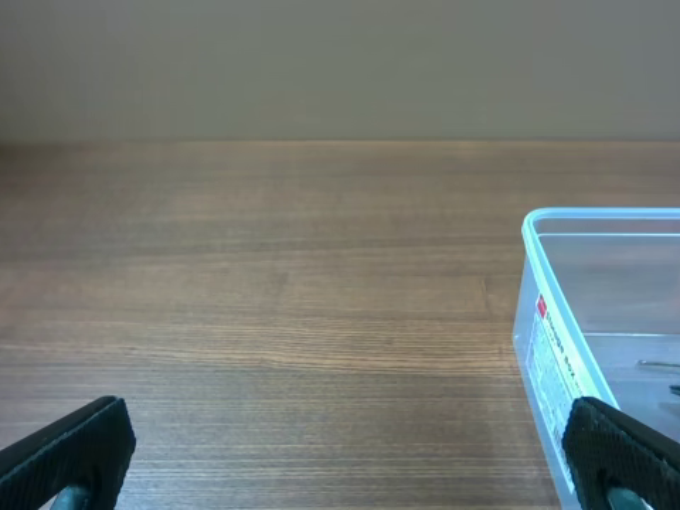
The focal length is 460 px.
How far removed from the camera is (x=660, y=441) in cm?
7.0

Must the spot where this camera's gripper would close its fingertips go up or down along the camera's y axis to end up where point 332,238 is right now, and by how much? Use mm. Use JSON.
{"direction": "up", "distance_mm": 49}

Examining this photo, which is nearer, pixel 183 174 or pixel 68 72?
pixel 183 174

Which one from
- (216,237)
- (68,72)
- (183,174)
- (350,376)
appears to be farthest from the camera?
(68,72)

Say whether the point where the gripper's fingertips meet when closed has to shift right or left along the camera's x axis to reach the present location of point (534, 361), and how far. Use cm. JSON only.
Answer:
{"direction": "right", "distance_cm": 11.2}

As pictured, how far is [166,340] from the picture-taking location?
1.096ft

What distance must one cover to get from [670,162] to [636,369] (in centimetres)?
35.9

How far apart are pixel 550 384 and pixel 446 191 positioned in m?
0.29

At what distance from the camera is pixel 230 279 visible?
1.275 ft

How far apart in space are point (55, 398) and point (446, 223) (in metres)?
0.34

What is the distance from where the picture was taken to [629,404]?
10.76 inches

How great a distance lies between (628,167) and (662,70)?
0.426 ft

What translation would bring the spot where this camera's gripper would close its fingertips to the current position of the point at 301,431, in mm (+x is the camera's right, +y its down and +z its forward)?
(-25, 70, 176)

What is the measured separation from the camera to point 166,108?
0.62m

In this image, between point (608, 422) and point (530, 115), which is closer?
point (608, 422)

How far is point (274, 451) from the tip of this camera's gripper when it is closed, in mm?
188

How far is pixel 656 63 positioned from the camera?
53.0 centimetres

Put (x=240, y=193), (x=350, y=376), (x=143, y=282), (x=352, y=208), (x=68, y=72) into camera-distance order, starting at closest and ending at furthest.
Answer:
(x=350, y=376) → (x=143, y=282) → (x=352, y=208) → (x=240, y=193) → (x=68, y=72)

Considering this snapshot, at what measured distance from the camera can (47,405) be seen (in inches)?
11.53

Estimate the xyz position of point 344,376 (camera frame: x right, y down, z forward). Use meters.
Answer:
(0.003, 0.080, 0.302)

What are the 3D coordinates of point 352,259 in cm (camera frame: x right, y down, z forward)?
(1.1, 0.4, 40.4)

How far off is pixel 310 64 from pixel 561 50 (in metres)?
0.30

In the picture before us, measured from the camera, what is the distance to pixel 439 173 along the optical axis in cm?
52.7

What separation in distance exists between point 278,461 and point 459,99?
48.5 cm

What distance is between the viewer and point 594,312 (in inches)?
12.09

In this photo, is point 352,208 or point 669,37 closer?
point 352,208

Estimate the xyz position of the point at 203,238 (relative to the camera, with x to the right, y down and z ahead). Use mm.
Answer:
(-130, -15, 440)
